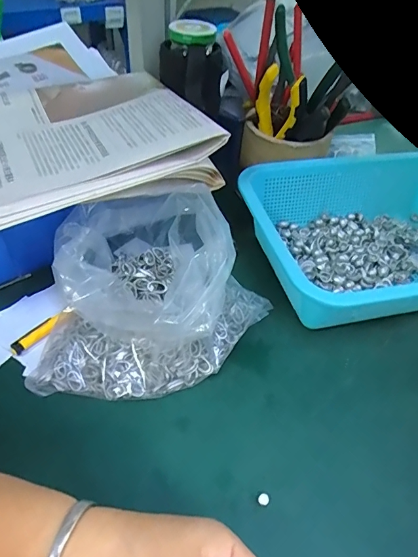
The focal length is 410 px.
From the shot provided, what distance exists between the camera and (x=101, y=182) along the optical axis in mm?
311

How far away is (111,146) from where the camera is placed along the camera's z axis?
0.337 meters

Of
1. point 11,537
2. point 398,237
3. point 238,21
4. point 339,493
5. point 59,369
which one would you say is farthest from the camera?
point 238,21

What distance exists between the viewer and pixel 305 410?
31.4 centimetres

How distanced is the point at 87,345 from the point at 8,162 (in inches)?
6.23

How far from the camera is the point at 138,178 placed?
1.058 ft

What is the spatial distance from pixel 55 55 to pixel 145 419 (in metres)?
0.418

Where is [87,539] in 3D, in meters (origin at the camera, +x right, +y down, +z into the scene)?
(-0.055, 0.118, 0.185)

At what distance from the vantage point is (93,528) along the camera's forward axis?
19.0 centimetres

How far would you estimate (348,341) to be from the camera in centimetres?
36.6

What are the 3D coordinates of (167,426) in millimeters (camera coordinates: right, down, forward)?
(-30, 107, 296)

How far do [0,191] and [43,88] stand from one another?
0.562 ft

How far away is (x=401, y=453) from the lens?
0.962 ft

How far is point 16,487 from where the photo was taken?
20.6 centimetres

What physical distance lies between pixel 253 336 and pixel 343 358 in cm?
7.8

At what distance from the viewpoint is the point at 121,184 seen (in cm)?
31.7

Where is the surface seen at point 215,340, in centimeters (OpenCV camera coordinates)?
(0.5, 5.0, 32.9)

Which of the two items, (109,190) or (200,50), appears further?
(200,50)

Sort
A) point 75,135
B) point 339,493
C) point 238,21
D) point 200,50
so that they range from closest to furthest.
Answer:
point 339,493
point 75,135
point 200,50
point 238,21

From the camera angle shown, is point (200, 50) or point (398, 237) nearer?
point (200, 50)

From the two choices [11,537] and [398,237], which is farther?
[398,237]

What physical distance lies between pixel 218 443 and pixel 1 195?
0.237 meters

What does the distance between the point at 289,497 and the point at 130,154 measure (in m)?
0.276
